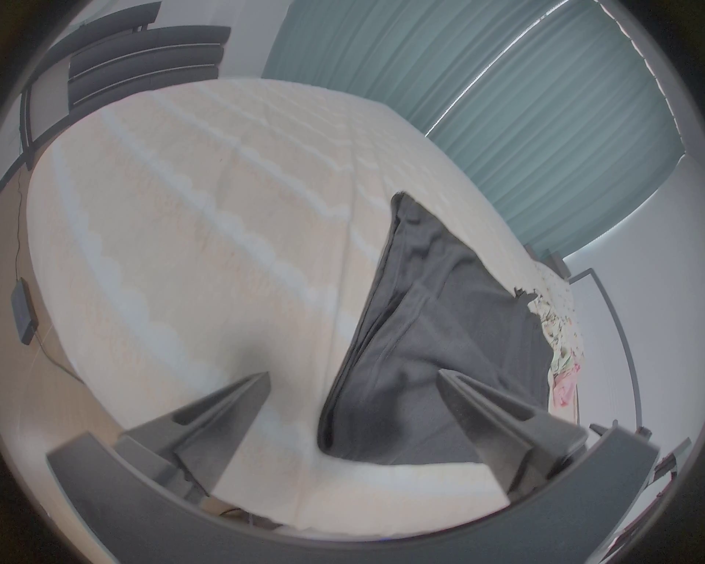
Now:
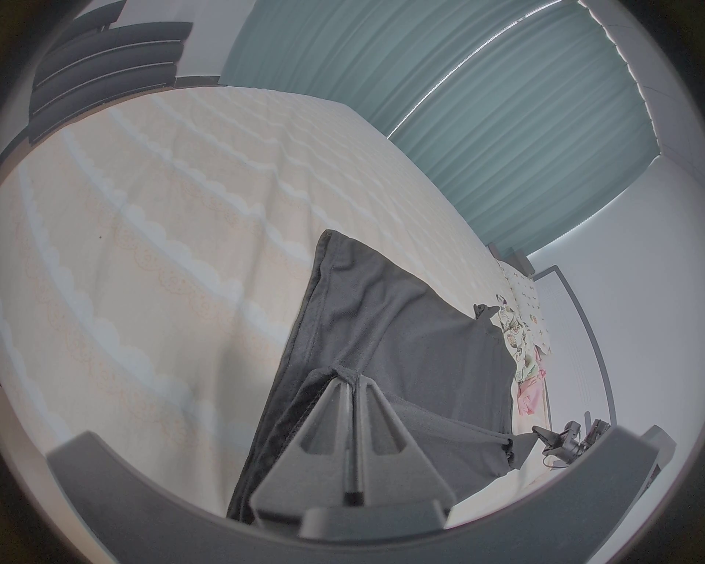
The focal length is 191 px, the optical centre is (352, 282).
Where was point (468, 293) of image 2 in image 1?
[509, 277]
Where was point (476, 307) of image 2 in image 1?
[516, 290]
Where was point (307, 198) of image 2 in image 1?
[378, 170]
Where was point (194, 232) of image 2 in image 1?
[303, 172]
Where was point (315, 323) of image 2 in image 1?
[399, 252]
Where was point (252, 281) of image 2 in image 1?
[351, 213]
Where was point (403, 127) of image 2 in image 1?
[440, 126]
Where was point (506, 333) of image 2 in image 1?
[543, 323]
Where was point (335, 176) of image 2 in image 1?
[393, 159]
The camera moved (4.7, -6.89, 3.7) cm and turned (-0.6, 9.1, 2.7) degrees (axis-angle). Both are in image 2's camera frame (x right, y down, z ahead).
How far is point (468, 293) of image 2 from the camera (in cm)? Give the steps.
Same point in image 1: (509, 277)
Lens distortion: too large to triangulate
Depth by eye ≈ 45.9 cm
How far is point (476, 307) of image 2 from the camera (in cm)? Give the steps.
Same point in image 1: (516, 290)
Lens distortion: too large to triangulate
Depth by eye ≈ 43.6 cm
